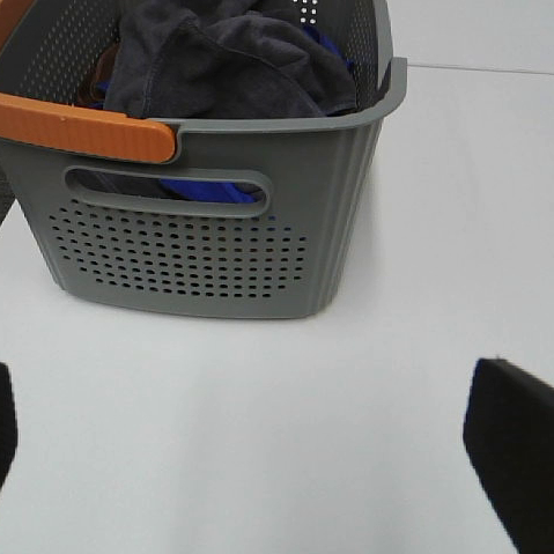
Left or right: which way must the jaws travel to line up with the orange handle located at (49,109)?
Left.
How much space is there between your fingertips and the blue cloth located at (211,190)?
Approx. 33.9 cm.
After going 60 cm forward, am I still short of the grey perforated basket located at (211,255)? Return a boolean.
False
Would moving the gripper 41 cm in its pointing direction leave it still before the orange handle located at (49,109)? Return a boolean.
False
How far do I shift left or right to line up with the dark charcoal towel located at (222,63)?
Left 1.0 cm.
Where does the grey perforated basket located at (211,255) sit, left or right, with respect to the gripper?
Left.
